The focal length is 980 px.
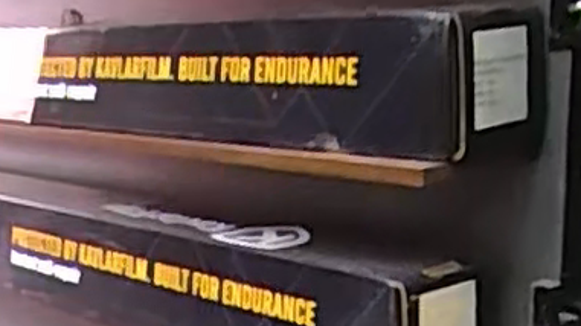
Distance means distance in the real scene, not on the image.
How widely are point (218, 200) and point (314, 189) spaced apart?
0.824 feet

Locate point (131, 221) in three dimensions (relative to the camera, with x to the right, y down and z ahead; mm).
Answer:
(-232, 86, 1421)

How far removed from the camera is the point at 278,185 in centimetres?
121.3

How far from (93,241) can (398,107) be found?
56.1 cm

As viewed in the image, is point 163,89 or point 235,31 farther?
point 163,89

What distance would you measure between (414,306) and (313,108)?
0.267 metres

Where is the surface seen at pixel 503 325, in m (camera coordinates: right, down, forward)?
(0.238, 0.184, 1.149)

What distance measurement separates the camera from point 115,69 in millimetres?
1369

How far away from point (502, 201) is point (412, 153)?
0.506 feet

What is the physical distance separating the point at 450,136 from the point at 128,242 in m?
0.552

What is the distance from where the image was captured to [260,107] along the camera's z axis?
1.236 m

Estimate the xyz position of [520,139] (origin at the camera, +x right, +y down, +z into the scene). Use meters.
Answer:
(0.243, -0.024, 1.105)

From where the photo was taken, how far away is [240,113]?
1.273 metres

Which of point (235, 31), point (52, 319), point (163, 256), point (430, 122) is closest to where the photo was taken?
point (430, 122)

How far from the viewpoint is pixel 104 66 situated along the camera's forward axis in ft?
4.598

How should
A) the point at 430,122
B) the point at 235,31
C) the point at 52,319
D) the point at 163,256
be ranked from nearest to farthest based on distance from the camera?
the point at 430,122, the point at 235,31, the point at 163,256, the point at 52,319

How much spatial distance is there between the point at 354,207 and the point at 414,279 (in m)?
0.142

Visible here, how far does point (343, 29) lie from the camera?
111.2cm

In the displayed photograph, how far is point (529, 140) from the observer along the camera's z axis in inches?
43.59

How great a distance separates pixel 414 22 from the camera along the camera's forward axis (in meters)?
1.041

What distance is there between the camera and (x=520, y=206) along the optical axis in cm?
115.1

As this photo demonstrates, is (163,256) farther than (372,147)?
Yes
